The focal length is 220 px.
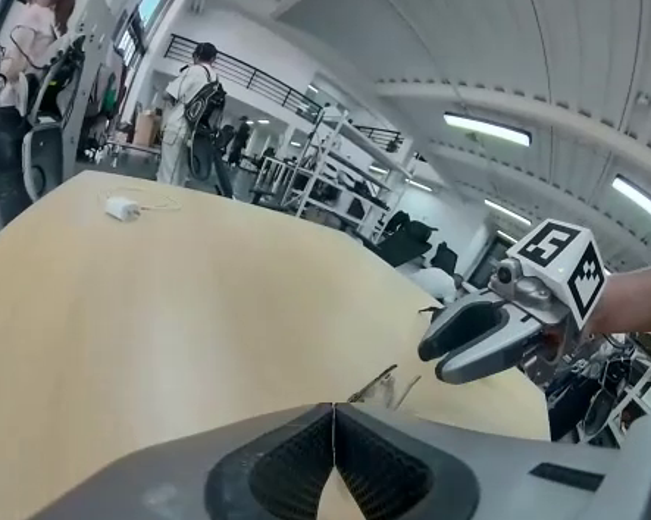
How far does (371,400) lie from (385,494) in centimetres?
13.5

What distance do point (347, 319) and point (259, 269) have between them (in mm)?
146

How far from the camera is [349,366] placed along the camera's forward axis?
213mm

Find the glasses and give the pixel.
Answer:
(387,388)

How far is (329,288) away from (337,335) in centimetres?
12.3

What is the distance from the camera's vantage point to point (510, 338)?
0.141 metres

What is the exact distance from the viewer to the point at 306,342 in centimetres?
21.7

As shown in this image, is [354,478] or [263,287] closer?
[354,478]

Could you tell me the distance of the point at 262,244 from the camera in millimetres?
411

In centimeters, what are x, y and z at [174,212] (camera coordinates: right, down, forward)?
(-27.2, -9.4, 36.1)

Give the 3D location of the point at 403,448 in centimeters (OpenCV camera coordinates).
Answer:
(2.7, 6.4, 5.7)

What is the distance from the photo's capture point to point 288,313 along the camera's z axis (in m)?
0.251

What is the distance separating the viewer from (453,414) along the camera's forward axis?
20.4cm

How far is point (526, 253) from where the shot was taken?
0.188m

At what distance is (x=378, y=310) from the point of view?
0.379 metres

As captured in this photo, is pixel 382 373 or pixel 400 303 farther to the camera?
pixel 400 303

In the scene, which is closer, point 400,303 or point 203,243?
point 203,243

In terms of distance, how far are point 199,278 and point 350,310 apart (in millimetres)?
215
